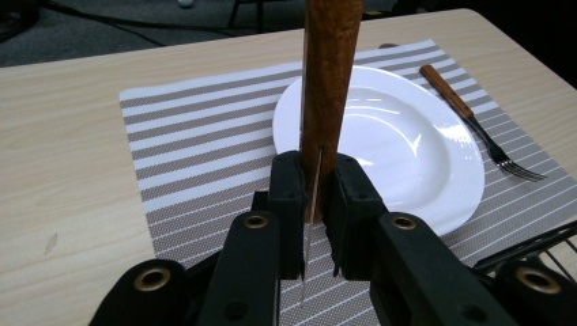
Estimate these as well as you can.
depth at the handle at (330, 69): 7.1 cm
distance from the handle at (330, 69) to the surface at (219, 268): 5.1 cm
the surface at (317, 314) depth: 22.6 cm
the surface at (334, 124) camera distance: 8.3 cm
